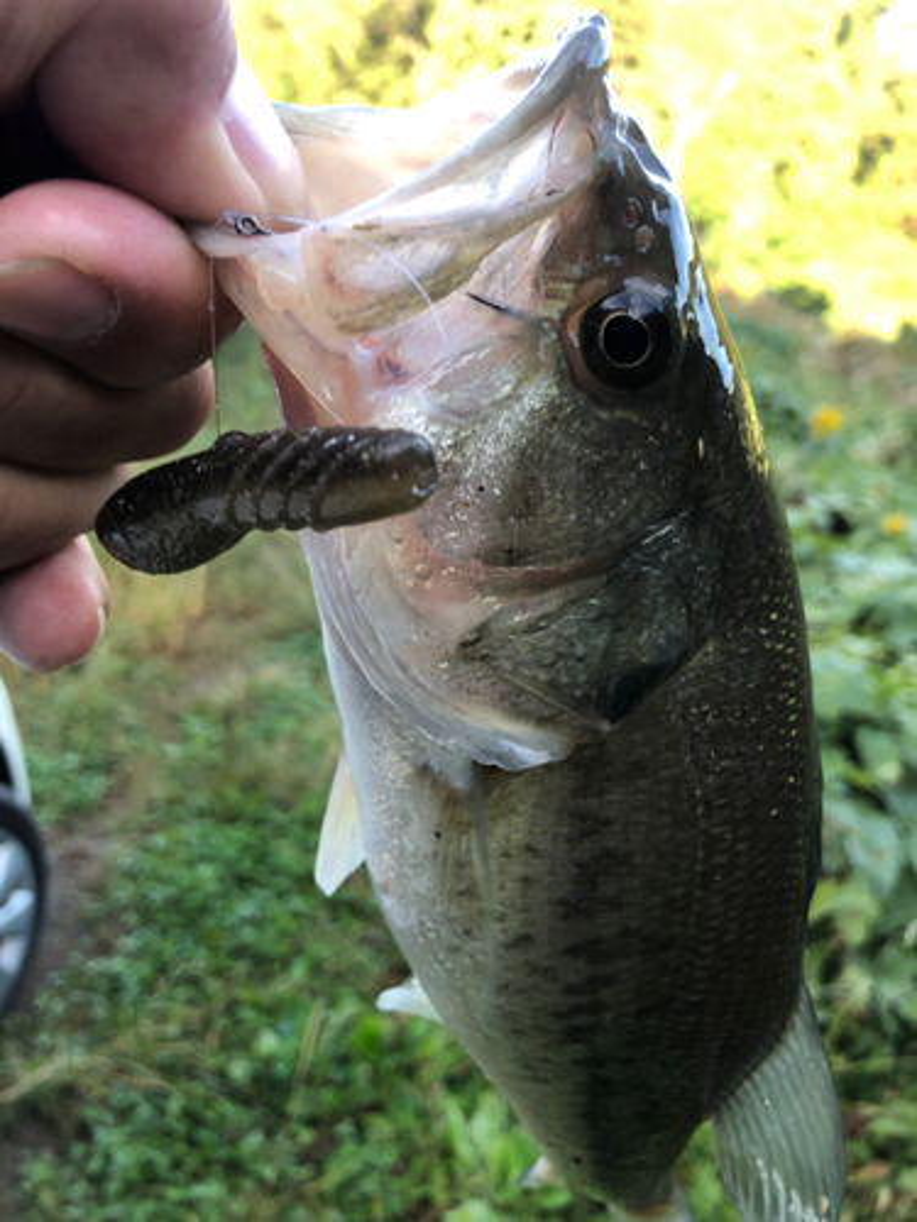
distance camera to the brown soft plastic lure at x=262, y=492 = 0.163 metres
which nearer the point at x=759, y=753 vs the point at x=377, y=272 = the point at x=377, y=272
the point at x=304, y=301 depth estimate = 0.182 metres
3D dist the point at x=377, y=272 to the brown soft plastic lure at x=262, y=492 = 0.042 metres
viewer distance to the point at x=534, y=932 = 0.237 metres
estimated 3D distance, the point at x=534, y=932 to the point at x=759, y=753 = 0.058 metres
